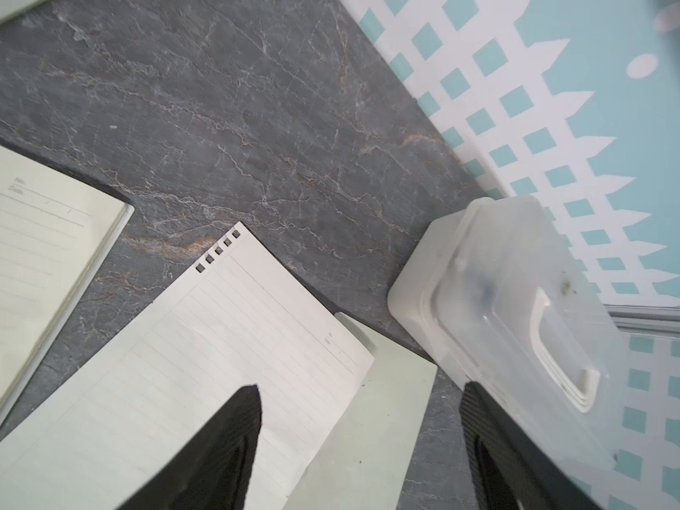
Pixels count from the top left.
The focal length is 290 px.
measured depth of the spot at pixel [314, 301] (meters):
0.28
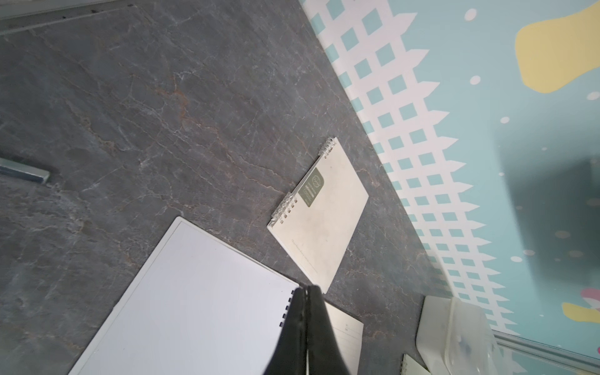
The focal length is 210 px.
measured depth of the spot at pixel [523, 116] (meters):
0.34
